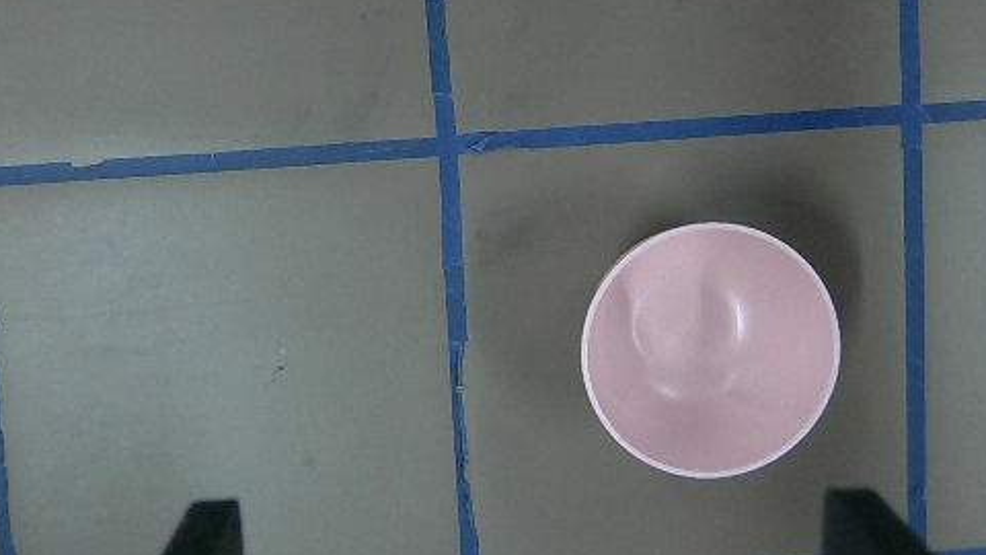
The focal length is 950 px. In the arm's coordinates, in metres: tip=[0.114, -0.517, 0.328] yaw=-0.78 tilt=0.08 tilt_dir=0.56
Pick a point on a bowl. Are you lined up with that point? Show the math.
Bowl: pixel (709, 350)
Going straight down, the gripper lands at: (475, 271)
Offset right in the picture ≈ 0.116 m
Offset up in the picture ≈ -0.042 m
Picture right, in the arm's axes = (cos(yaw), sin(yaw)) = (cos(-0.78), sin(-0.78)) = (0.711, -0.703)
Picture up, in the arm's axes = (-sin(yaw), cos(yaw)) = (0.703, 0.711)
Move = offset right × picture right + offset up × picture up = 0.116 × (0.711, -0.703) + (-0.042) × (0.703, 0.711) = (0.053, -0.111) m
New position = tip + move = (0.114, -0.517) + (0.053, -0.111) = (0.167, -0.628) m
Length of the move = √(0.053² + (-0.111)²) = 0.123 m
Lined up (within 0.02 m)? 0.123 ≥ 0.02, so no
